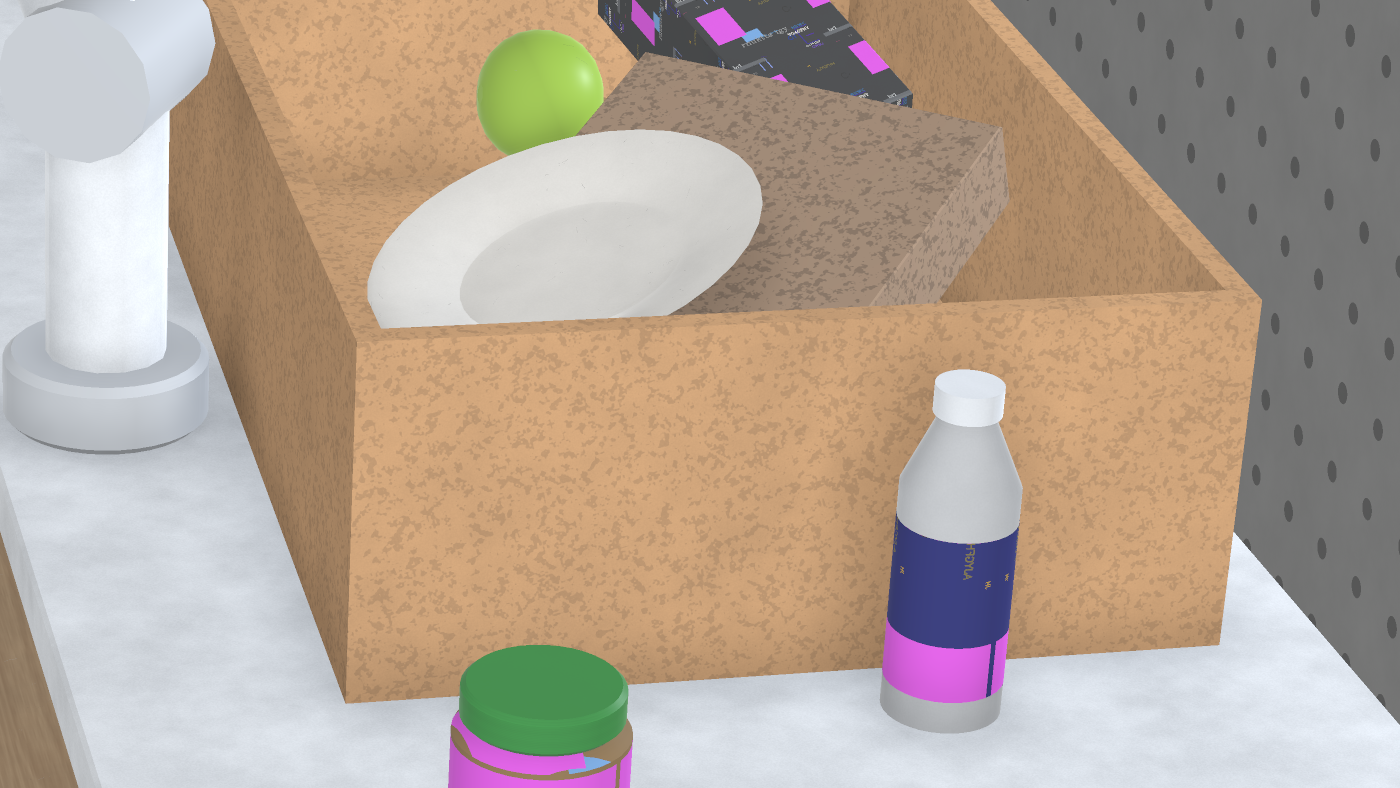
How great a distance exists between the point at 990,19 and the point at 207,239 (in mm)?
412

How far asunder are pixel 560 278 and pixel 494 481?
0.162 metres

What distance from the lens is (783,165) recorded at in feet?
6.749

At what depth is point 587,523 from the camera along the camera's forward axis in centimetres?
187.9

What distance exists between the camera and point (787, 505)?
190.0 cm

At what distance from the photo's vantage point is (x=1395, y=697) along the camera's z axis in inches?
105.70

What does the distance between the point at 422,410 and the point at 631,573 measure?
0.126 m

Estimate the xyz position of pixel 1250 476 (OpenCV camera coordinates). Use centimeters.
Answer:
(36.1, 5.4, 288.1)

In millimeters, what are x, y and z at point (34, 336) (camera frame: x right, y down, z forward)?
(-323, -28, 2130)

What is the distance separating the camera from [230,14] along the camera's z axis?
2.167 m

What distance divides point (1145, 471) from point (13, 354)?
556 mm

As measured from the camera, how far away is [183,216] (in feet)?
7.545

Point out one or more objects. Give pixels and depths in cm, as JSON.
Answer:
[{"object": "plate", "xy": [571, 234], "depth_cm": 202.1}]

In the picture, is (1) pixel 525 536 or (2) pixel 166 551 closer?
(1) pixel 525 536

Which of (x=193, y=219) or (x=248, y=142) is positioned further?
(x=193, y=219)

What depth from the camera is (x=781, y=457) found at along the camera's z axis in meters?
1.889

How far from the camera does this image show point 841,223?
2.018m

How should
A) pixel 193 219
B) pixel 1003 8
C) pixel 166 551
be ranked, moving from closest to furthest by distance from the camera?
pixel 166 551 → pixel 193 219 → pixel 1003 8
